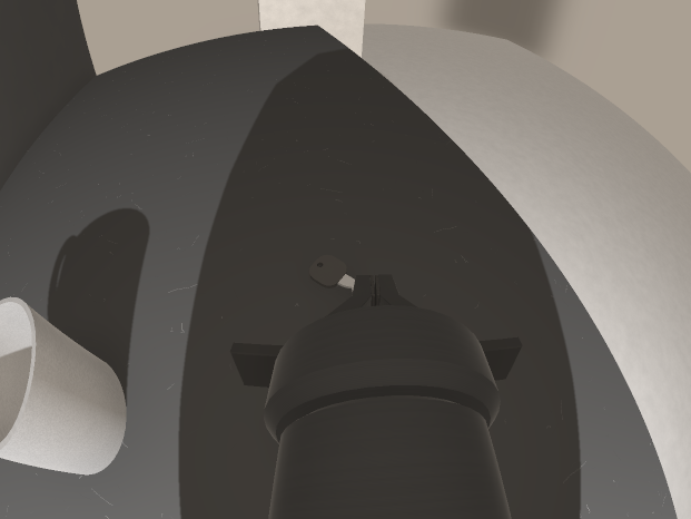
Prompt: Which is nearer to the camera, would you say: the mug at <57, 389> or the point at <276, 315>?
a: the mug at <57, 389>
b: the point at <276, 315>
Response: a

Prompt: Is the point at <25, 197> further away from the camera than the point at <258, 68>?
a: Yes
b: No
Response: b

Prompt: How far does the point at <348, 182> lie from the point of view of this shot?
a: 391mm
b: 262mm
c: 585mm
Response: b

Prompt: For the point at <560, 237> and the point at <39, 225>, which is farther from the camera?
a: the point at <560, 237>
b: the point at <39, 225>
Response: a

